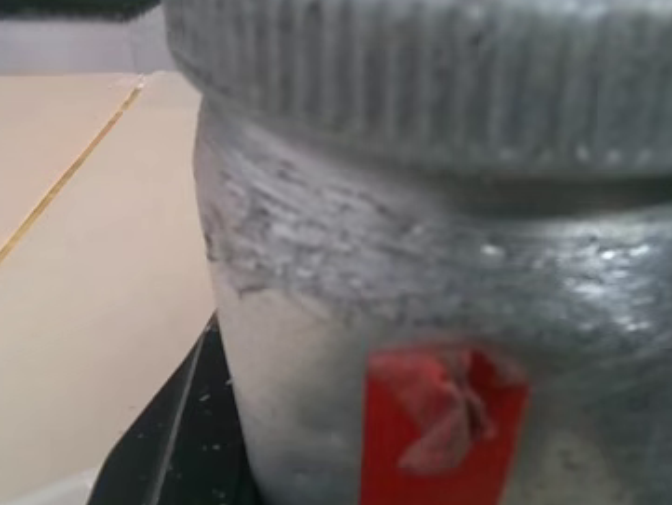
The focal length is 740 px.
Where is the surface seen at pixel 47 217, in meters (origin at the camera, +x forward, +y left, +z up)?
(0.449, 0.174, 0.021)

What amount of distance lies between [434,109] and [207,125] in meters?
0.020

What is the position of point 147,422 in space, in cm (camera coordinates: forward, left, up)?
(6.9, 1.7, -1.6)

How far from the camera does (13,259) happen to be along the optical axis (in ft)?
1.346

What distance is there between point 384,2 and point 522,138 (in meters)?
0.013

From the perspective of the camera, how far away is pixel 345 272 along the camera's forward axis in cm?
5.5

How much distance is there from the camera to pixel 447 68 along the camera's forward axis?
0.048 metres

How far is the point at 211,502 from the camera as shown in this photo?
0.060 m

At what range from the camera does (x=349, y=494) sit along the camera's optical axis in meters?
0.057

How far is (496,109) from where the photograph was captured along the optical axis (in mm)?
48

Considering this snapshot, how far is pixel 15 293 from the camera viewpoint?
38.5 centimetres

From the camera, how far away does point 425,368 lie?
54mm
